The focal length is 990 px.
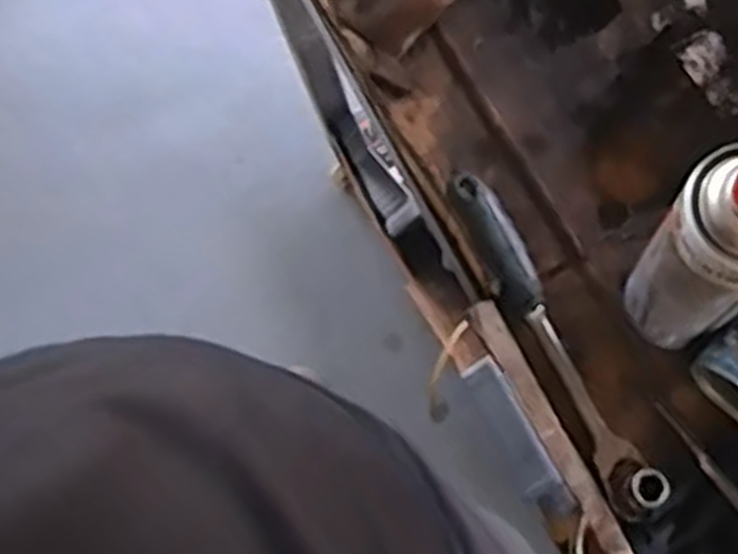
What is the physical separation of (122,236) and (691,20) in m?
1.097

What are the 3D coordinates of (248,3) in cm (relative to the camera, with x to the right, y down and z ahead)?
(-18.6, -43.0, 154.1)

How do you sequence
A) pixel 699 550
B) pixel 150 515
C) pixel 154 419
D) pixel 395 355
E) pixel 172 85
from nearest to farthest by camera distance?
pixel 150 515
pixel 154 419
pixel 699 550
pixel 395 355
pixel 172 85

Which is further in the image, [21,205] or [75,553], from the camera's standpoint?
[21,205]

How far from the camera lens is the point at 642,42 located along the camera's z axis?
2.263 ft

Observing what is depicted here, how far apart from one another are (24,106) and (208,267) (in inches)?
16.35

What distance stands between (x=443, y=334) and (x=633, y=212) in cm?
71.9

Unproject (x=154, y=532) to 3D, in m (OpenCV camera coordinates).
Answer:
(-0.066, 0.080, 0.334)

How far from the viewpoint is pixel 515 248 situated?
2.060 ft

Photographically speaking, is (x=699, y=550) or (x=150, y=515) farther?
(x=699, y=550)

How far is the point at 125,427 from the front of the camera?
14.24 inches

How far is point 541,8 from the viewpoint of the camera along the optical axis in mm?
705

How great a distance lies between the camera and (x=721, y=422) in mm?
602

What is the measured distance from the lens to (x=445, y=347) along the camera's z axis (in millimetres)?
1316

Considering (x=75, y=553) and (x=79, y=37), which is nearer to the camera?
(x=75, y=553)

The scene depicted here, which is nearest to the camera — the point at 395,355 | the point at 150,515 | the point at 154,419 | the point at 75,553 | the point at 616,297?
the point at 75,553

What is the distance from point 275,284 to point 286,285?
2.1 cm

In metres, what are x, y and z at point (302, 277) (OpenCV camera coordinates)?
(-0.094, -0.002, 1.491)

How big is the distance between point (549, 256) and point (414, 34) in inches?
7.49

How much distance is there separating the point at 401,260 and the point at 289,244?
207mm

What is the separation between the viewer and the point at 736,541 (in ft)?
1.887

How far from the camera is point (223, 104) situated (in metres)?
1.587

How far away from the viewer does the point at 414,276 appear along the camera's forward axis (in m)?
1.377
